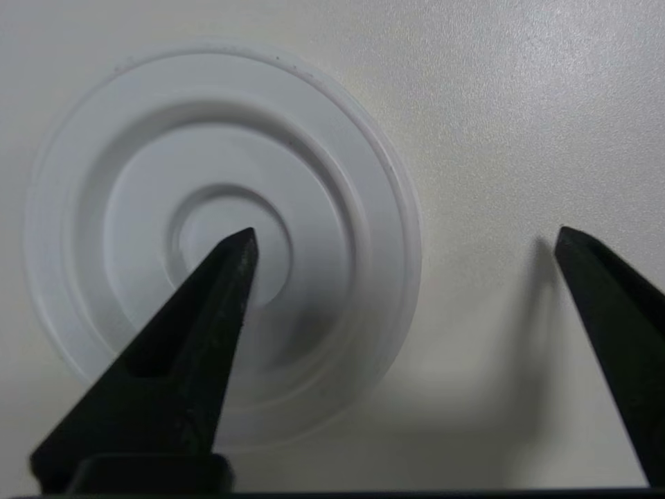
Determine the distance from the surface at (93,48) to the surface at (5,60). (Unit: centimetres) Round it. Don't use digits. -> three centimetres
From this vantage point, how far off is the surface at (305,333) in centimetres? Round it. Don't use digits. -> twelve centimetres
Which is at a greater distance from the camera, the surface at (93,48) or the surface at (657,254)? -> the surface at (93,48)
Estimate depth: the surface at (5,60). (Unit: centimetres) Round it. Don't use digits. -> sixteen centimetres
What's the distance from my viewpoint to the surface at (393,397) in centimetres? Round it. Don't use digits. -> fourteen centimetres
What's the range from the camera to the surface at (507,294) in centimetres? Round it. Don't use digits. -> thirteen centimetres
